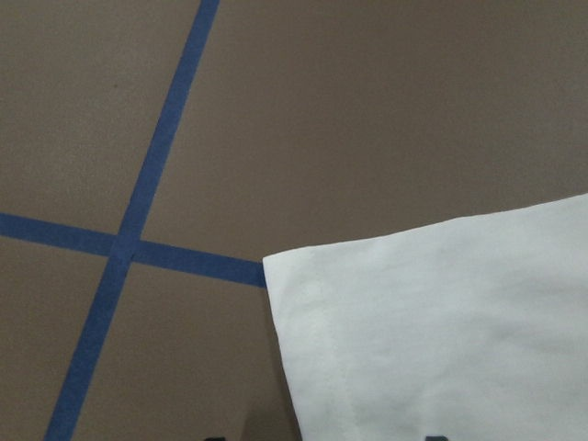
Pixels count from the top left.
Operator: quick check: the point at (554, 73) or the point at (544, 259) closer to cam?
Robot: the point at (544, 259)
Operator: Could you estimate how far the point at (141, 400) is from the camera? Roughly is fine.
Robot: 158 mm
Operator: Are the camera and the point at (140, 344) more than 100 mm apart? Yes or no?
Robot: yes
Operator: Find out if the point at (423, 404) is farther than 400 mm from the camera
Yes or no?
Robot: no
